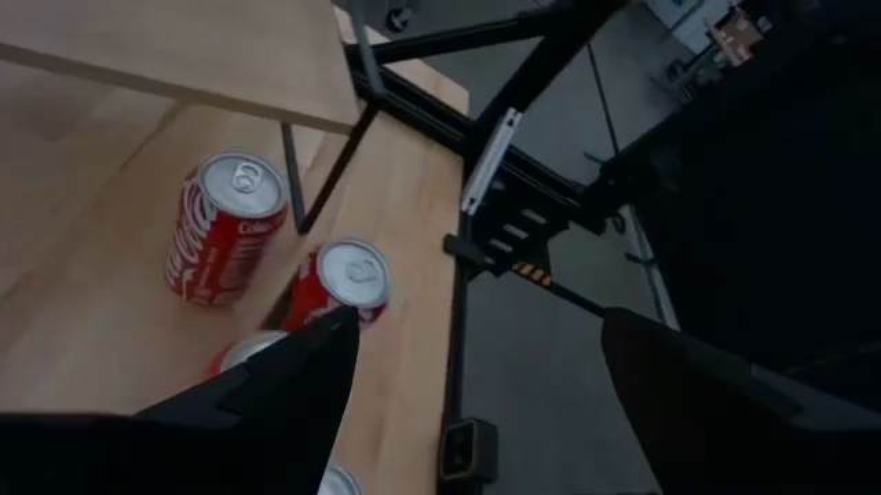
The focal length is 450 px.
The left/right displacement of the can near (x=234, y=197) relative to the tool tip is 14.1 centimetres left.
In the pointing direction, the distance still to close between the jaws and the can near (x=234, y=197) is 17.4 centimetres.
